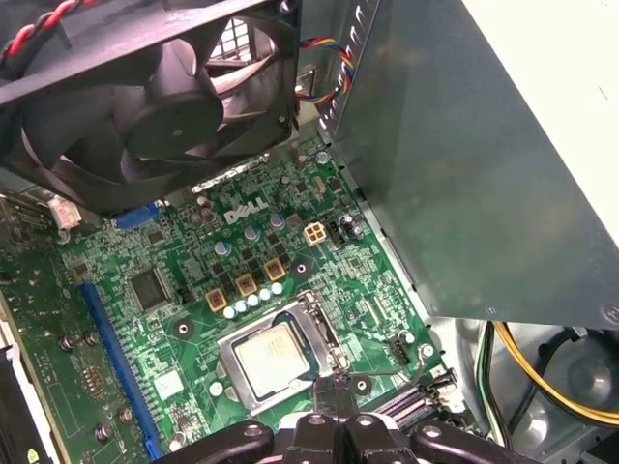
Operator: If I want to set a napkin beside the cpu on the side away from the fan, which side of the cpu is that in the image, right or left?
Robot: Right.
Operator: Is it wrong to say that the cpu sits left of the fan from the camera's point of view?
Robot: Yes.
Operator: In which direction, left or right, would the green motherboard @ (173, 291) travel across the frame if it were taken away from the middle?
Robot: Left.
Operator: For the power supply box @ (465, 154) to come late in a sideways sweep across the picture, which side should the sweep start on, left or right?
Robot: Left.
